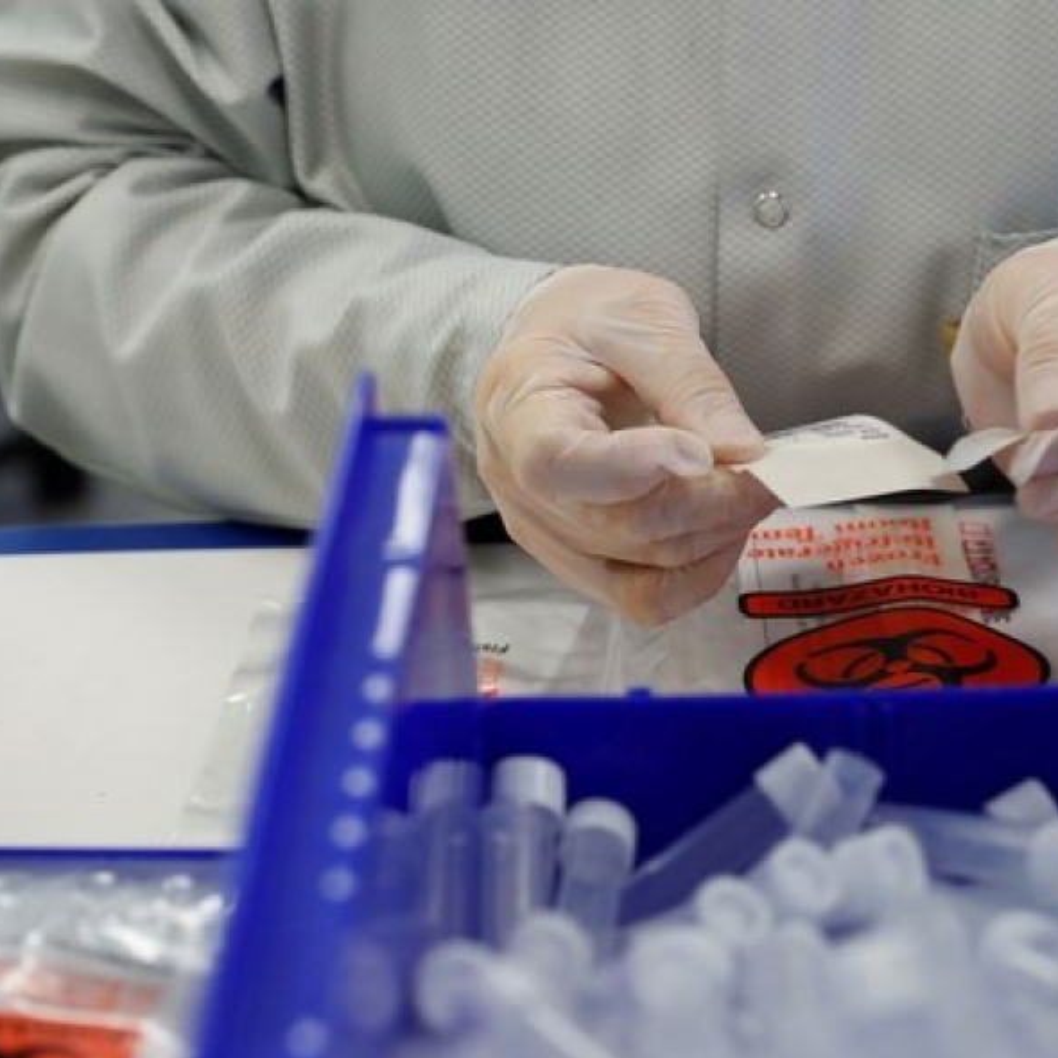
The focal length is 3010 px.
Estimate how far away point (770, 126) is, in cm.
112.8
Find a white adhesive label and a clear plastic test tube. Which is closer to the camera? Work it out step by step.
White adhesive label: at (867, 463), depth ≈ 98.4 cm
Clear plastic test tube: at (1015, 852), depth ≈ 79.8 cm
Depths: 79.8 < 98.4
Answer: clear plastic test tube
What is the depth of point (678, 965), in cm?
73.5
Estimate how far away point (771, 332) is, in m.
1.161
